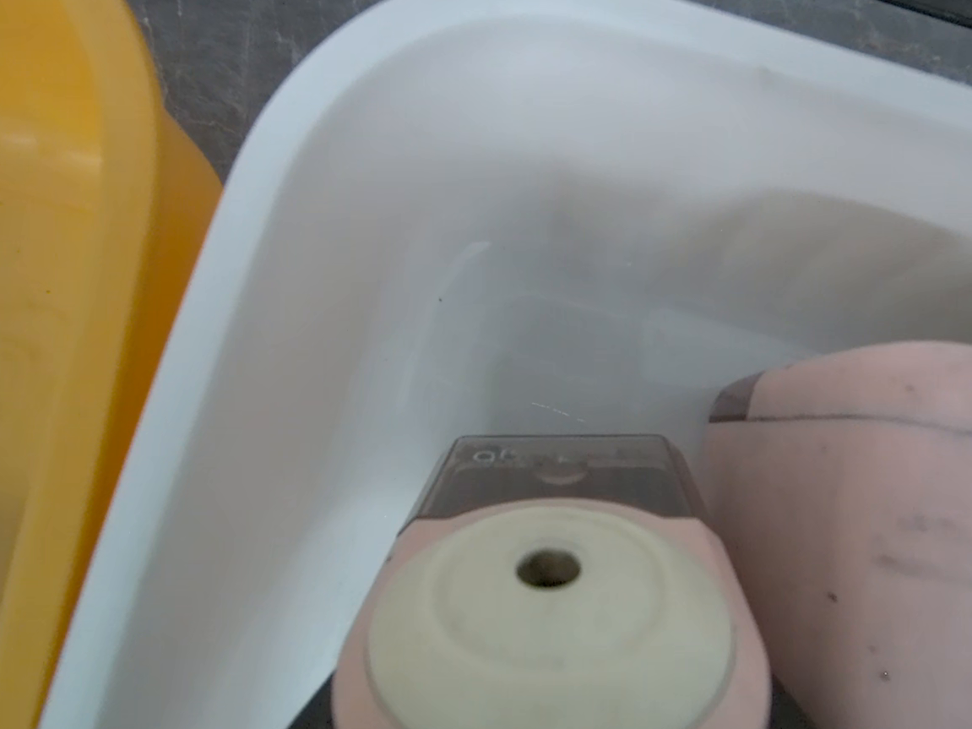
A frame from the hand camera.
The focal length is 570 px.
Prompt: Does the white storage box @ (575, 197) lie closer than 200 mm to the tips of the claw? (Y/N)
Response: Y

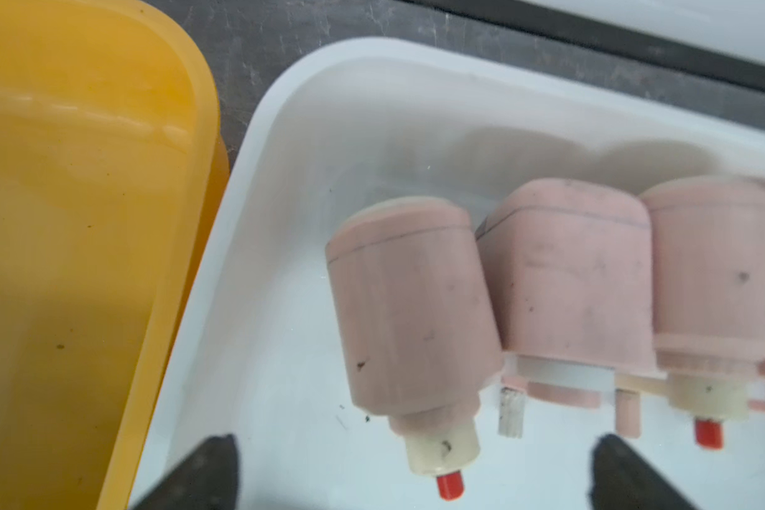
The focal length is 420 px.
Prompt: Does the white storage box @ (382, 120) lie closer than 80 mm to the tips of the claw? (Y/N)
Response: N

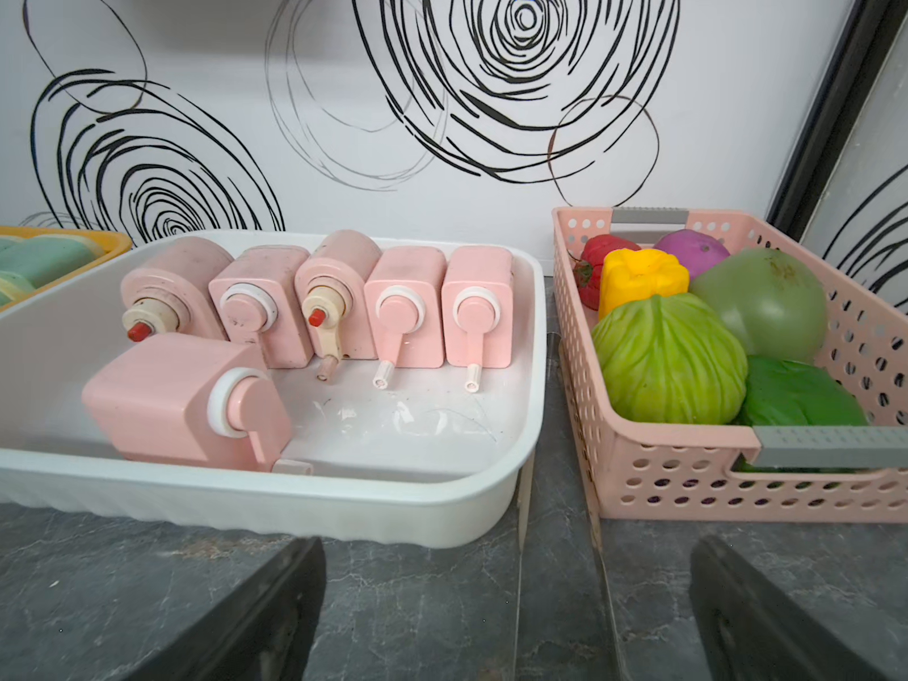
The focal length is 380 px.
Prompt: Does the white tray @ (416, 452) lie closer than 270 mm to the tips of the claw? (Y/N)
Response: Y

